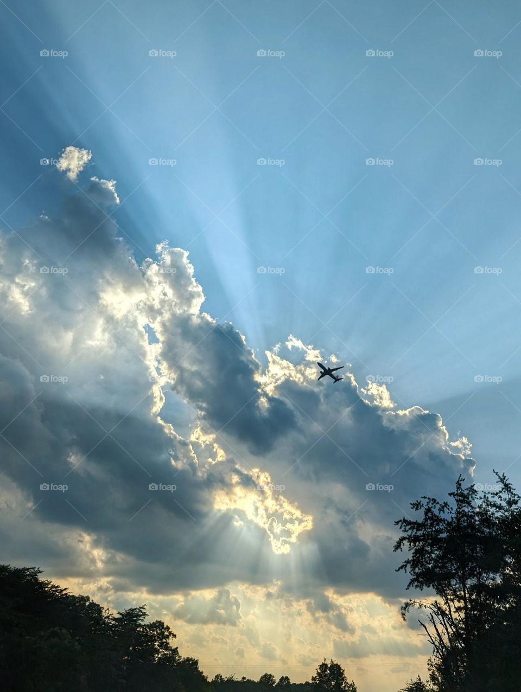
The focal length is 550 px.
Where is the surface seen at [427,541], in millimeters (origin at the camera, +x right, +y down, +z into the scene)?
(12806, 14965, 42156)

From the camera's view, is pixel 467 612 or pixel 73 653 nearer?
pixel 467 612

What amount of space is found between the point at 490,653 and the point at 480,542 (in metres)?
8.16

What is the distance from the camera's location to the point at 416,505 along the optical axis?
43.8m

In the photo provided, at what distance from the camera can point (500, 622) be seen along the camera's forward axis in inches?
1300

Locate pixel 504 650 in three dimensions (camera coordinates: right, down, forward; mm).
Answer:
(13507, 16872, 30516)

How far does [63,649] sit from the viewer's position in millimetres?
47312

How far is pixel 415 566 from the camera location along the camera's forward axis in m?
42.4

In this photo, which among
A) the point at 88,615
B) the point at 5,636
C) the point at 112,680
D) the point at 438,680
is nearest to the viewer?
the point at 5,636

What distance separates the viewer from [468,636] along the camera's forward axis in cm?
3738

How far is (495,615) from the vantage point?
34406 mm

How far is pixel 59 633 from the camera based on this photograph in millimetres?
48344

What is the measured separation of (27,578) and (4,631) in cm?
1258

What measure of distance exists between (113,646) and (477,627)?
52.0 meters

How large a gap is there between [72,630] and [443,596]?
4057 centimetres

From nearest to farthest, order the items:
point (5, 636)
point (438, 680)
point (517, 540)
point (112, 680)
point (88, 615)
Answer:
point (517, 540) < point (5, 636) < point (438, 680) < point (112, 680) < point (88, 615)

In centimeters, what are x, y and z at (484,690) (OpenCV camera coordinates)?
(1298, 2000, 3195)

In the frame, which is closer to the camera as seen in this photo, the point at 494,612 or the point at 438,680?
the point at 494,612

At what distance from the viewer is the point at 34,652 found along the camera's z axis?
145 ft

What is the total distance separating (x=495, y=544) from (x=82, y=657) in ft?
132

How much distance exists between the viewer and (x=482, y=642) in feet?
112

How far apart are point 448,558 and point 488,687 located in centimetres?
989
